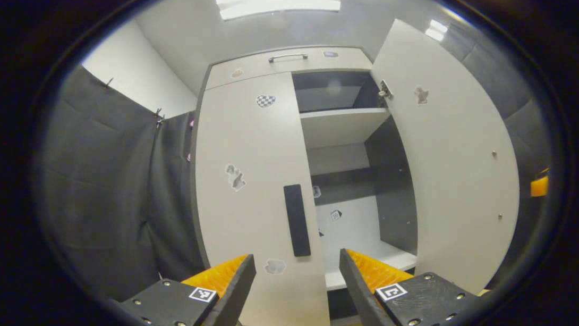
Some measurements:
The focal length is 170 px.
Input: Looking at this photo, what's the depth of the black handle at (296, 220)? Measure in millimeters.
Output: 273 millimeters
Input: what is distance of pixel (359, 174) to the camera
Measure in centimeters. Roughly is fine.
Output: 59 centimeters
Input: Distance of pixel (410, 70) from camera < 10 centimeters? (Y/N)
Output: N
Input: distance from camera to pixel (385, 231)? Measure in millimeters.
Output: 490 millimeters
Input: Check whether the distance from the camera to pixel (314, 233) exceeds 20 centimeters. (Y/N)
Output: Y
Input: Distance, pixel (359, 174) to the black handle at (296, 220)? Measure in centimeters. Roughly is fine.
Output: 41 centimeters
